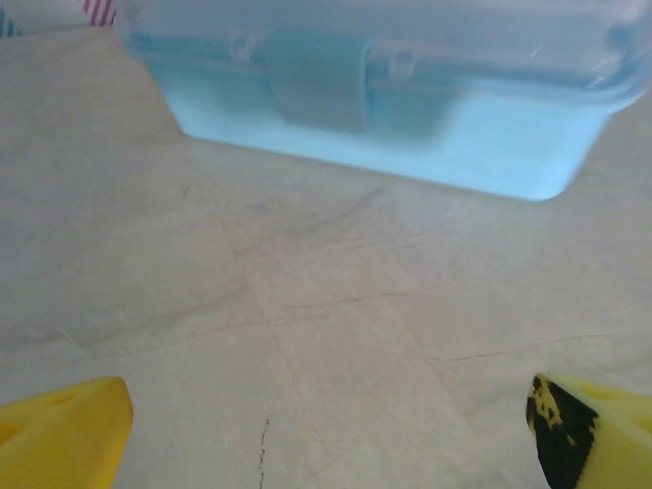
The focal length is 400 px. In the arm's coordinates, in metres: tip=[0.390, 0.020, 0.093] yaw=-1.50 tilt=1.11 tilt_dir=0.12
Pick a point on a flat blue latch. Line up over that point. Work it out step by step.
Flat blue latch: at (316, 87)
Spot straight below the gripper: (349, 458)
Error right in the picture ≈ -0.005 m
Error up in the picture ≈ 0.151 m
Picture right, in the arm's axes = (cos(yaw), sin(yaw)) = (cos(-1.50), sin(-1.50)) = (0.071, -0.997)
Picture up, in the arm's axes = (-sin(yaw), cos(yaw)) = (0.997, 0.071)
Move = error right · picture right + error up · picture up = -0.005 · (0.071, -0.997) + 0.151 · (0.997, 0.071) = (0.150, 0.016) m
Target = tip + move = (0.390, 0.020) + (0.150, 0.016) = (0.540, 0.036) m
Distance to move = √(0.150² + 0.016²) = 0.151 m
Lined up to begin with (within 0.02 m)? 0.151 ≥ 0.02, so no
